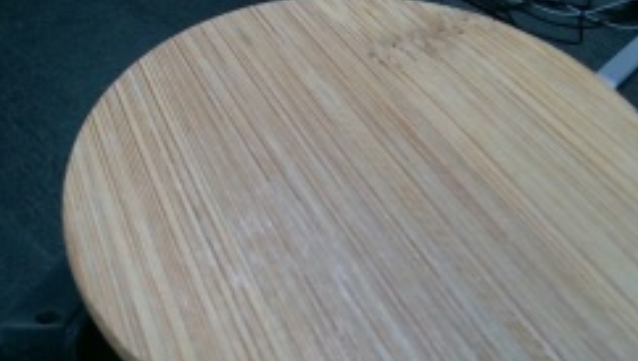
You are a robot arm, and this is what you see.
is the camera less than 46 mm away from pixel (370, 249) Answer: no
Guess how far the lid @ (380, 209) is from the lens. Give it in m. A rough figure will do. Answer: 0.07 m
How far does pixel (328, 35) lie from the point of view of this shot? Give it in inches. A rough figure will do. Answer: 3 in
